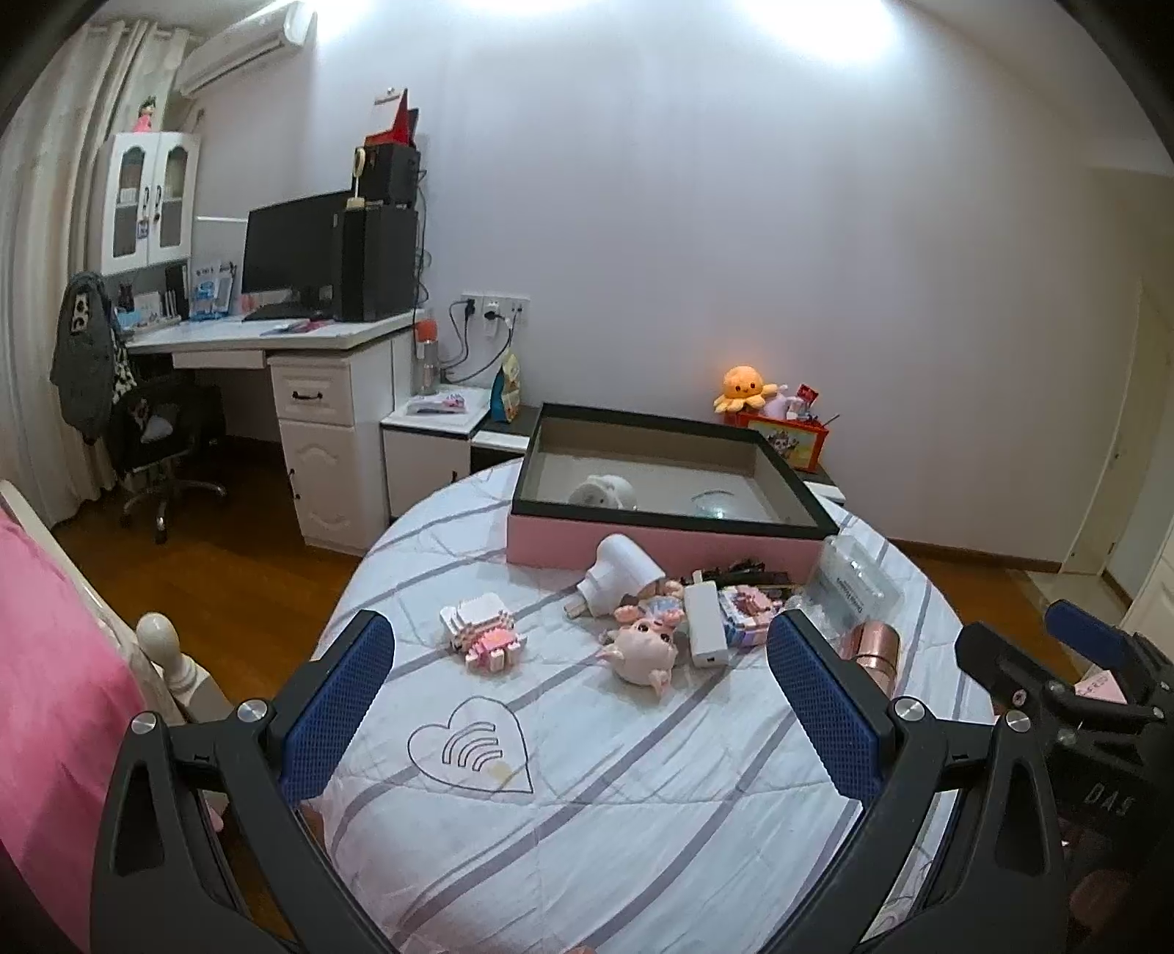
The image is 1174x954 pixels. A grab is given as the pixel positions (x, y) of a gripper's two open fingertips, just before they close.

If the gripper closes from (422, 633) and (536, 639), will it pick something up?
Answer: Yes

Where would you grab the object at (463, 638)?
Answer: [[425, 637], [533, 636]]

